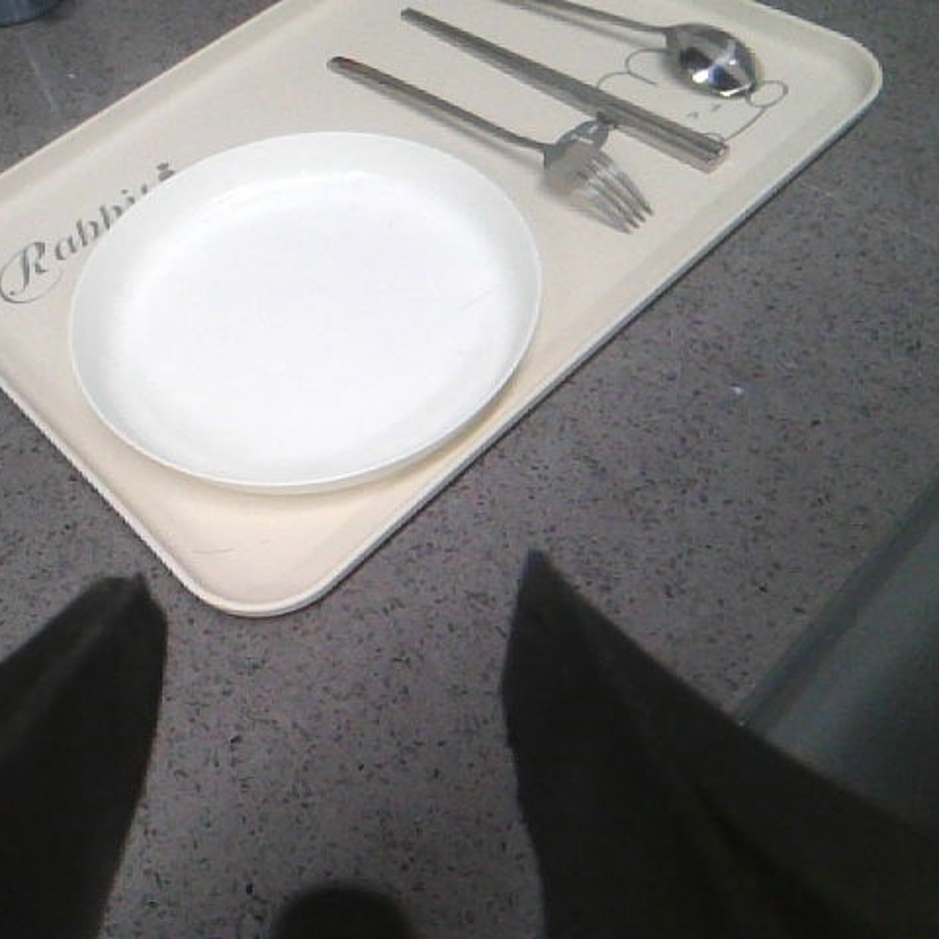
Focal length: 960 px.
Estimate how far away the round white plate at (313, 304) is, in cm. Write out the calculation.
True size ≈ 18.0 cm
Edges: (73, 312), (536, 312)
Size in the image = 536 − 73 = 463 px
Distance from the camera = focal length × true size ÷ size in the image = 960 × 18.0 ÷ 463 = 37.3 cm
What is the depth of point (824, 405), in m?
0.336
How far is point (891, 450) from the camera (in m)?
0.323
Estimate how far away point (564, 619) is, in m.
0.105
